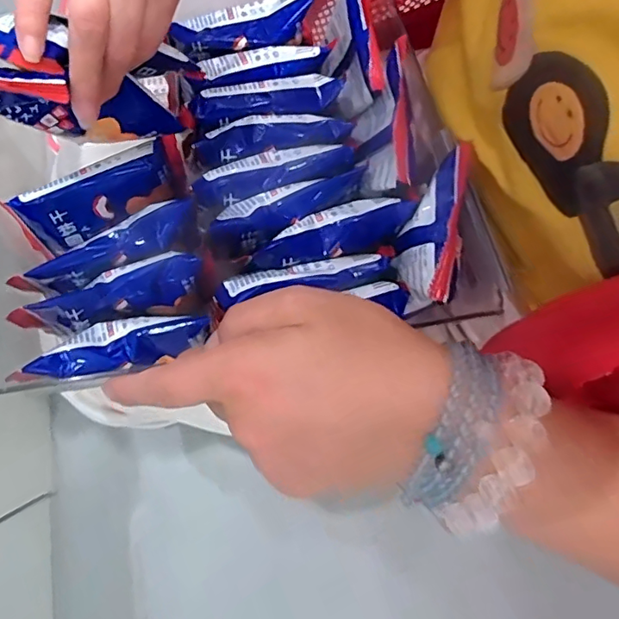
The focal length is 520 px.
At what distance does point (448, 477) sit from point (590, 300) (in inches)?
3.68

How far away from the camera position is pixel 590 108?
207mm

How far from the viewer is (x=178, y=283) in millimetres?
294

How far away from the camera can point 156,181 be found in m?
0.306

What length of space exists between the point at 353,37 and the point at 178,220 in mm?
167

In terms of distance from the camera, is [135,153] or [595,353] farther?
[135,153]

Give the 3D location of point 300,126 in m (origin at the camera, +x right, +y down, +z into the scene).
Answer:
(-0.008, -0.115, 0.313)

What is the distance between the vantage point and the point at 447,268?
0.284 meters

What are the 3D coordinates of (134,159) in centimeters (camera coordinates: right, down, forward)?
(-10.8, -9.2, 29.0)

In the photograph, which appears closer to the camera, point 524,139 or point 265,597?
point 524,139

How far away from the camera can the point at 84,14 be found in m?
0.188

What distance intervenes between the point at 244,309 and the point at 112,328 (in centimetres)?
9.7

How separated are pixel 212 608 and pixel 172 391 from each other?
604mm

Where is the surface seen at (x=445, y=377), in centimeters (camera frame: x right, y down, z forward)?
(4.4, 2.1, 20.9)

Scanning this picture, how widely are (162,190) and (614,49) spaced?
233mm

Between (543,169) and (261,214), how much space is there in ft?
0.458

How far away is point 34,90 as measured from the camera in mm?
207

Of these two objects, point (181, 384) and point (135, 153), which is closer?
point (181, 384)

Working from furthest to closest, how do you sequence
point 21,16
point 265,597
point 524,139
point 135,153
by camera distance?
point 265,597 → point 135,153 → point 524,139 → point 21,16

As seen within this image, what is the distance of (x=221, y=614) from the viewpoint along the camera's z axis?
2.318 ft

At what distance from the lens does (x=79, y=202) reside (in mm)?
289

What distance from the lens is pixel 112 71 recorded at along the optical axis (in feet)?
0.698

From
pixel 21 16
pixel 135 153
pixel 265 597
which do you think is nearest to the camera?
pixel 21 16
